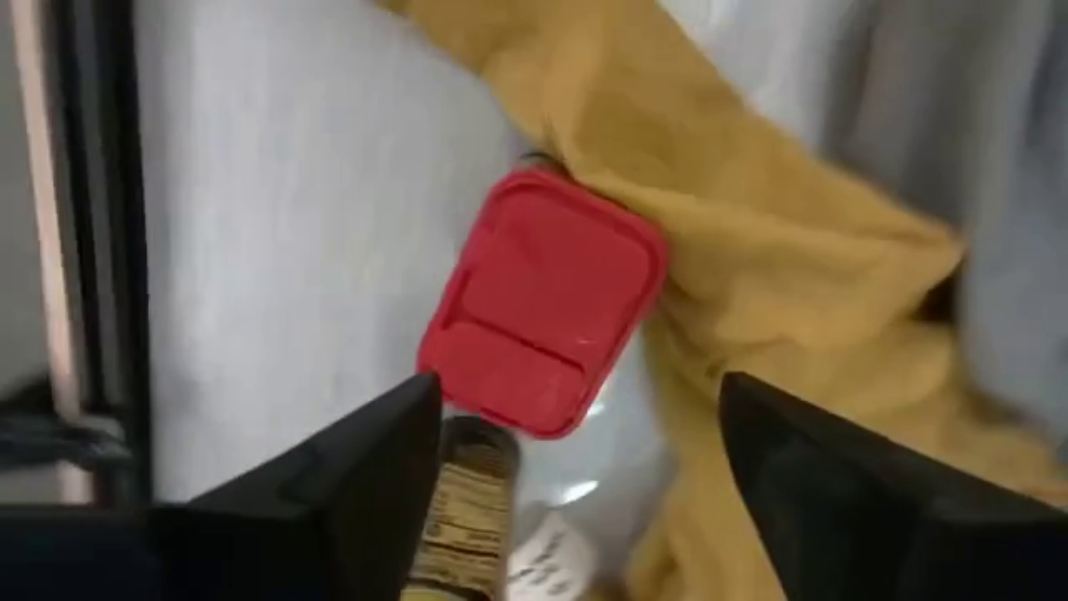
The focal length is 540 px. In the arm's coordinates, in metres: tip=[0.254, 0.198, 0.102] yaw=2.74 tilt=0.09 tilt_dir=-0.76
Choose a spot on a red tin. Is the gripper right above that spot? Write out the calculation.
Red tin: at (543, 301)
Going straight down, the gripper lands at: (588, 358)
Offset right in the image ≈ -0.011 m
Offset up in the image ≈ 0.014 m
Image right, in the arm's axes = (cos(yaw), sin(yaw)) = (cos(2.74), sin(2.74)) = (-0.920, 0.391)
Image up, in the arm's axes = (-sin(yaw), cos(yaw)) = (-0.391, -0.920)
Move = offset right · image right + offset up · image up = -0.011 · (-0.920, 0.391) + 0.014 · (-0.391, -0.920) = (0.005, -0.017) m
Target = tip + move = (0.254, 0.198) + (0.005, -0.017) = (0.259, 0.181) m
Distance to move = √(0.005² + (-0.017)²) = 0.018 m
Lined up (within 0.02 m)? 0.018 < 0.02, so yes
